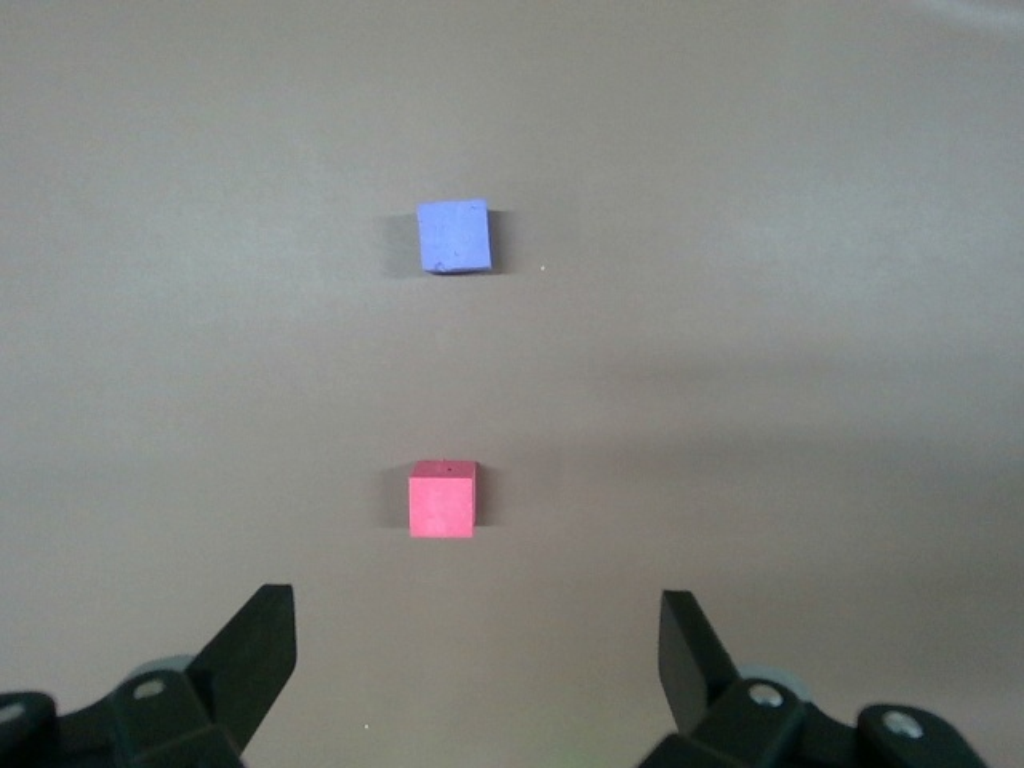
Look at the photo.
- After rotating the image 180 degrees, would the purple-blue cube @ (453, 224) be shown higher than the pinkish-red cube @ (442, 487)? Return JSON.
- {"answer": "no"}
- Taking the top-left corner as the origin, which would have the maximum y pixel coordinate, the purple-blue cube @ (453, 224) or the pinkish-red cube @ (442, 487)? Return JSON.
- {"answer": "the pinkish-red cube"}
